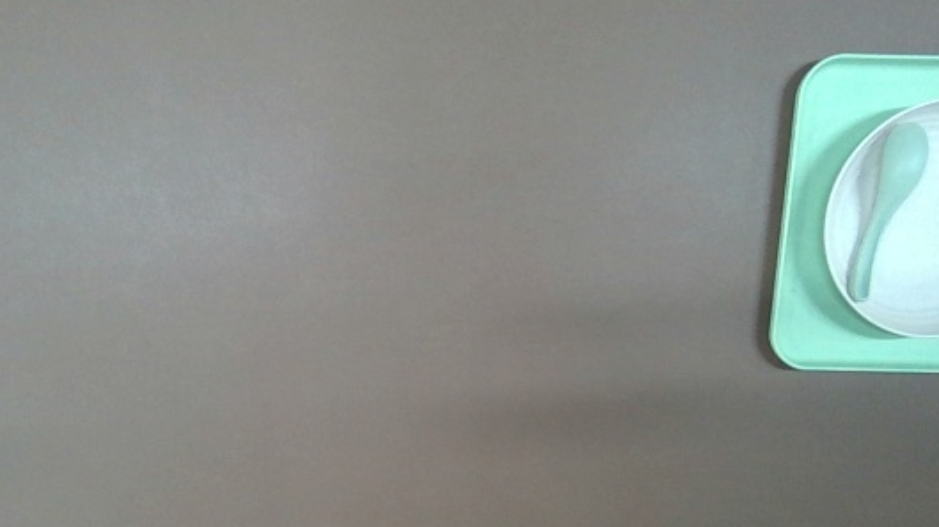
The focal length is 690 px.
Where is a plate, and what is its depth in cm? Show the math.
Location: (909, 304)
Edge pixels: (889, 119), (889, 330)
Span in the image = 330 - 119 = 211 px
Actual span ≈ 17.8 cm
Depth = focal length · actual span / span in the image = 690 · 17.8 / 211 = 58.2 cm
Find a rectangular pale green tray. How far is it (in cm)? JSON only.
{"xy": [851, 91], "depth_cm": 57.6}
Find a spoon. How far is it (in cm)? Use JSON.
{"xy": [906, 144], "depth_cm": 56.5}
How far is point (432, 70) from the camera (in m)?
0.580
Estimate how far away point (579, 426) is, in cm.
62.7
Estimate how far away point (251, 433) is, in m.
0.630
